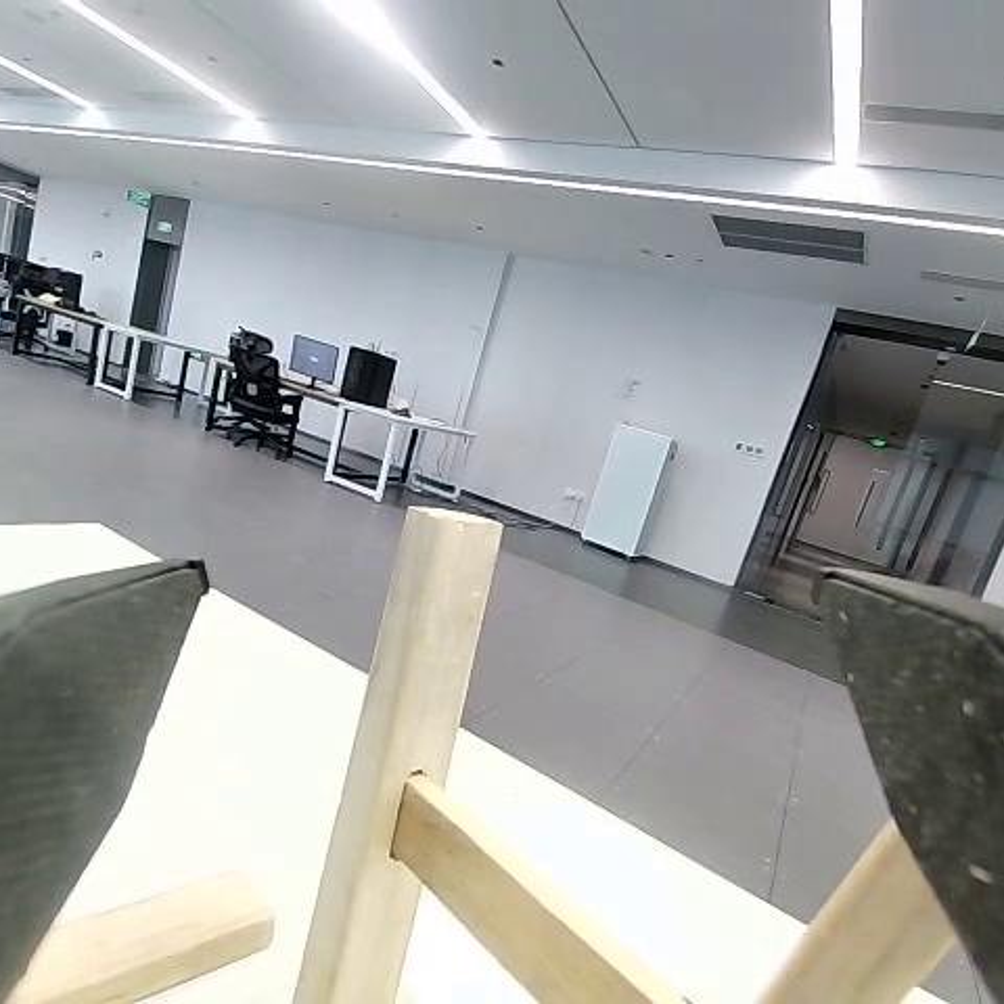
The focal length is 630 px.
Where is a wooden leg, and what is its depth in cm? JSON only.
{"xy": [446, 553], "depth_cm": 18.3}
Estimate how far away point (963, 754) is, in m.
0.065
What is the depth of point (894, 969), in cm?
14.4
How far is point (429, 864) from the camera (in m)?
0.180
